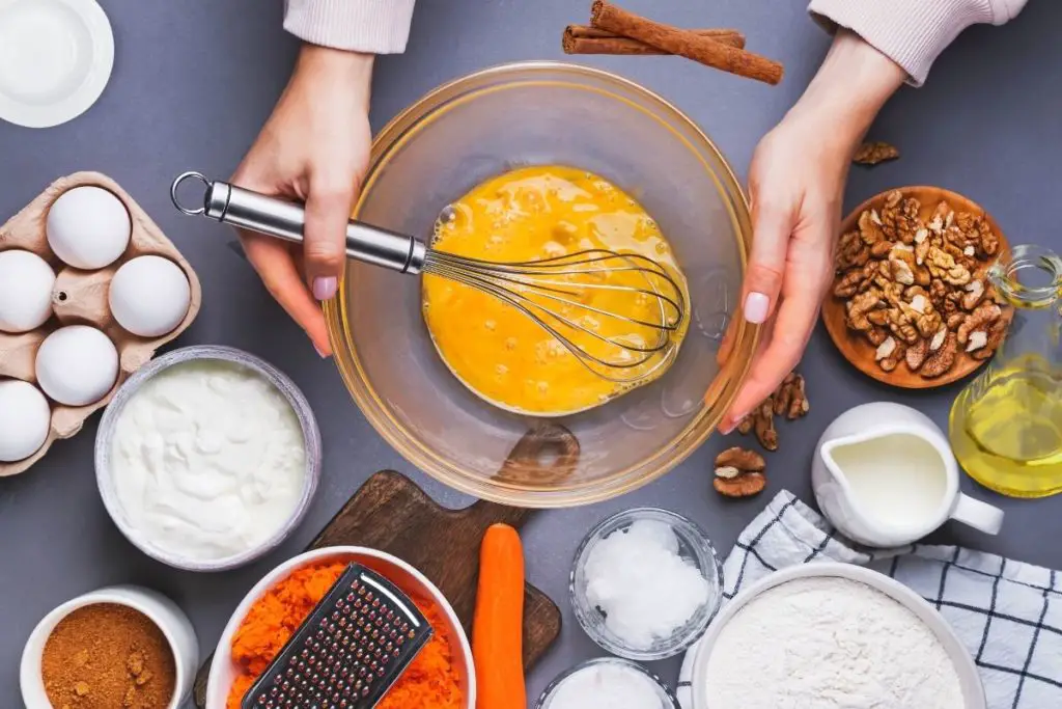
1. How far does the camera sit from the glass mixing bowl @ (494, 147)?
Its depth is about 92.0 centimetres.
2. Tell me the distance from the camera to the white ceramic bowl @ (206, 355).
The white ceramic bowl @ (206, 355) sits about 94.9 centimetres away.
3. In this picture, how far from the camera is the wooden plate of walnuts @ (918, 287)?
It's 96.6 centimetres away.
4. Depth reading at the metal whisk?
It's roughly 90.0 centimetres from the lens.
